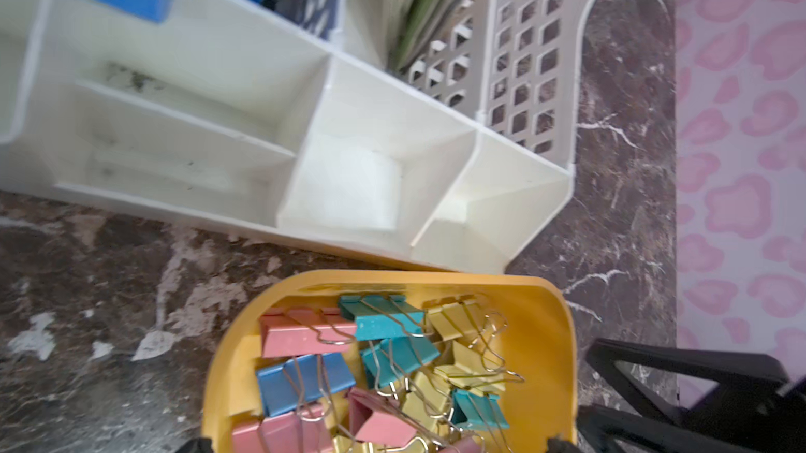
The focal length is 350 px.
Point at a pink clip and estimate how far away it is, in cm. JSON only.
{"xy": [298, 330], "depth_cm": 18.6}
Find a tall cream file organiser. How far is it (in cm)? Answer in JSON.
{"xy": [49, 118], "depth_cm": 10.4}
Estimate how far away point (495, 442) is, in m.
0.28
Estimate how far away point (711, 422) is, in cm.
17.2
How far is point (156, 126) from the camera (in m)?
0.14
